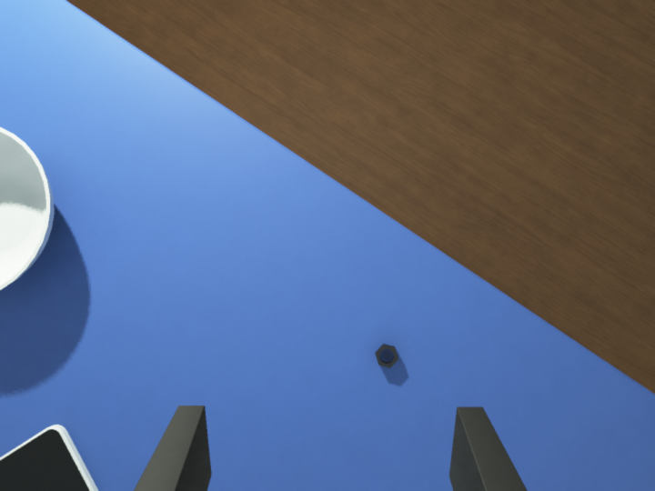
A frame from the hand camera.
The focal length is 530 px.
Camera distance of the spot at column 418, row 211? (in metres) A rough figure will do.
1.28 m
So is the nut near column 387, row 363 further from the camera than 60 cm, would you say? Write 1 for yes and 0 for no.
0
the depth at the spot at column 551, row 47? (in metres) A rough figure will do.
1.29 m
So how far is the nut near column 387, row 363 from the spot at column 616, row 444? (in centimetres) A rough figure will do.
18 cm
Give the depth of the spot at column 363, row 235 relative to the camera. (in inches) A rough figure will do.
17 in
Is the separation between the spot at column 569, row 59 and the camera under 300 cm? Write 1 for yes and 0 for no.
1
